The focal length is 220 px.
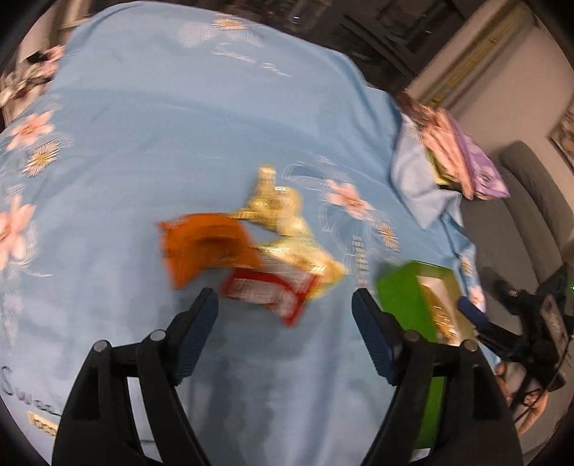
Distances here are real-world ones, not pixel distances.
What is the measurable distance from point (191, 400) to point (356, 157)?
0.574m

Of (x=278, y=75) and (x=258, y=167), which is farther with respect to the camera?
(x=278, y=75)

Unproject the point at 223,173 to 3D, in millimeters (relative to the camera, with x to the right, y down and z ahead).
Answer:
(-86, -82, 278)

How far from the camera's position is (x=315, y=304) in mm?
231

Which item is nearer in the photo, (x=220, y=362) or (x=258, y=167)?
(x=220, y=362)

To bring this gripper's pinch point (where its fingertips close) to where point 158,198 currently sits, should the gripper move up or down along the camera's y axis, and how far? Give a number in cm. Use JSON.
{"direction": "up", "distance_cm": 7.3}

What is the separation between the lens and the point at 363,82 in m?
0.437

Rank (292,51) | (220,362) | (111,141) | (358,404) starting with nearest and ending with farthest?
(220,362) < (358,404) < (111,141) < (292,51)

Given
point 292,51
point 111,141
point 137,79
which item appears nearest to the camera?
point 111,141

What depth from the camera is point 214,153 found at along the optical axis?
0.290m

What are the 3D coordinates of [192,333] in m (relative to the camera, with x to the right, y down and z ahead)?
(-0.038, 0.040, 0.076)

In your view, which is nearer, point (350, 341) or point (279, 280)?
point (279, 280)

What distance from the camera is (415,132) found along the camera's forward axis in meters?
0.498

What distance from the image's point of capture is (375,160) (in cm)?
54.8

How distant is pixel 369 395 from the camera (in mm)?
187

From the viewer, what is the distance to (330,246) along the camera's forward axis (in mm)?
295

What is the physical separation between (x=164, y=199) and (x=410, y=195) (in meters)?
0.581

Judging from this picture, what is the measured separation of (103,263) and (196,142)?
0.713ft

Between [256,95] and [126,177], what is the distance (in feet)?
1.042

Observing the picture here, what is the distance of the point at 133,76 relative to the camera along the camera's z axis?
266 mm

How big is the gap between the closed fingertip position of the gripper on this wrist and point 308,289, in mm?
85

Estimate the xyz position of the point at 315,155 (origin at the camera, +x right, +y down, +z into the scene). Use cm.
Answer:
(5.8, -16.0, 42.6)

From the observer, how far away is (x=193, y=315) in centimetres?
8.3

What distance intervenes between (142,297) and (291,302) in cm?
13.2

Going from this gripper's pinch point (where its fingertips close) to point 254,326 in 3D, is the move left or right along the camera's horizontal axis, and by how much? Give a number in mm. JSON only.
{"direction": "left", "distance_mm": 29}

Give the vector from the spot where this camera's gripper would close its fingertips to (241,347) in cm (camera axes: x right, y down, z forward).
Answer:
(-4.0, 6.3, 3.9)

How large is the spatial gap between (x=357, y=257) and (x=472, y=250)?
0.505 m
